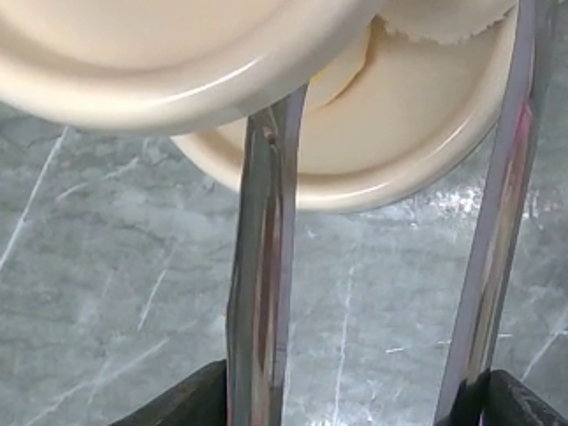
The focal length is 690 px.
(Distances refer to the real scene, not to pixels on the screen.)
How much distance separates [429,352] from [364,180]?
74mm

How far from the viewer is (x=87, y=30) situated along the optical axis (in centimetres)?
17.3

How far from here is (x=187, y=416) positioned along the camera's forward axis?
0.115 meters

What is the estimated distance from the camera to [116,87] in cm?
16.3

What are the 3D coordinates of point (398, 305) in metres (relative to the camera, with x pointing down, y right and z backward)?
(0.038, 0.047, -0.276)

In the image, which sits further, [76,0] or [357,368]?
[357,368]

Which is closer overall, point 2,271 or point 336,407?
point 336,407

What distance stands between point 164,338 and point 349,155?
4.65 inches

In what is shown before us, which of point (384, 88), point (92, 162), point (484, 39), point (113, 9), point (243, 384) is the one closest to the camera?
point (243, 384)

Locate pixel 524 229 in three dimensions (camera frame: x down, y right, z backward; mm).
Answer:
(6, 93, -259)

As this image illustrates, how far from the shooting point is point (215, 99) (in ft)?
0.509

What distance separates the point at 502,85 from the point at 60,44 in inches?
5.94

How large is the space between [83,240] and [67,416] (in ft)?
0.275

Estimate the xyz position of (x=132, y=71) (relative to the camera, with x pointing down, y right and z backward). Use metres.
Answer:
(-0.031, -0.033, -0.165)

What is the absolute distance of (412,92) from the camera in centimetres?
27.0

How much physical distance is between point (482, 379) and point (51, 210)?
0.842ft

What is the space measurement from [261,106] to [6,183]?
0.227m

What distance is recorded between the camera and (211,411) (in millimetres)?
130

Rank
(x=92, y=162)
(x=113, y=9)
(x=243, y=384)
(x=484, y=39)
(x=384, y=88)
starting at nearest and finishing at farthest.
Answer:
(x=243, y=384) → (x=113, y=9) → (x=484, y=39) → (x=384, y=88) → (x=92, y=162)

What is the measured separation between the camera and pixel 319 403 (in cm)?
28.7

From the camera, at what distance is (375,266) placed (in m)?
0.280

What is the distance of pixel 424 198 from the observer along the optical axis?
0.900 feet

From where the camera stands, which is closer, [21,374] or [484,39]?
[484,39]
